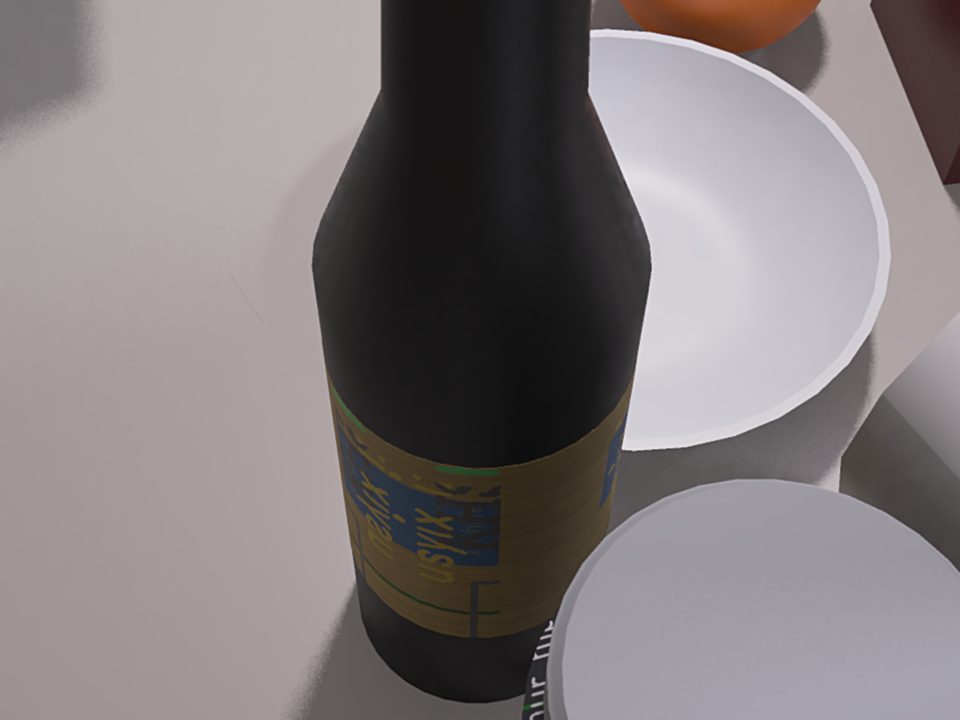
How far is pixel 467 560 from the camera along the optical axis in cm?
29.0

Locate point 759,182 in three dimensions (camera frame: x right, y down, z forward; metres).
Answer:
(0.083, -0.053, 0.434)

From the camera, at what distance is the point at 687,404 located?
39.3cm

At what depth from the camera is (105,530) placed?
381 millimetres

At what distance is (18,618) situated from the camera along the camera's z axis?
36.7 centimetres

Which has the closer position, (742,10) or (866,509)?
(866,509)

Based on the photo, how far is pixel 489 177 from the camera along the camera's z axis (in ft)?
0.709

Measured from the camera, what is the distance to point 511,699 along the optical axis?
1.167ft

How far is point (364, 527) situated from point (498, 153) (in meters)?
0.115

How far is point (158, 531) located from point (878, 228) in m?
0.210

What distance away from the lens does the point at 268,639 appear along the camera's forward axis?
364mm

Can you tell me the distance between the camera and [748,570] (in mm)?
208

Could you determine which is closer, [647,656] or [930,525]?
[647,656]

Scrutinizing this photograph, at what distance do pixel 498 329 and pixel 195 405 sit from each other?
18.9 cm

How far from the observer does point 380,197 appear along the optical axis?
0.745 feet

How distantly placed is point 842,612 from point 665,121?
0.263 m

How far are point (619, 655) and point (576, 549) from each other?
4.04 inches

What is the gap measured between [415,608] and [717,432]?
93 millimetres

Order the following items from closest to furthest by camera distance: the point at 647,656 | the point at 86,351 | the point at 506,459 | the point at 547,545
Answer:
the point at 647,656
the point at 506,459
the point at 547,545
the point at 86,351

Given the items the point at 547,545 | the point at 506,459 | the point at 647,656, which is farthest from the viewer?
the point at 547,545

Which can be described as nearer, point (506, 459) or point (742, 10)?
point (506, 459)

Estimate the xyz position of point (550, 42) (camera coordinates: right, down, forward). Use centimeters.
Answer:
(1.0, -4.3, 19.9)

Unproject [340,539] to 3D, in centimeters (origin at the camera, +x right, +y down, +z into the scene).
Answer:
(-3.6, 4.7, 38.0)
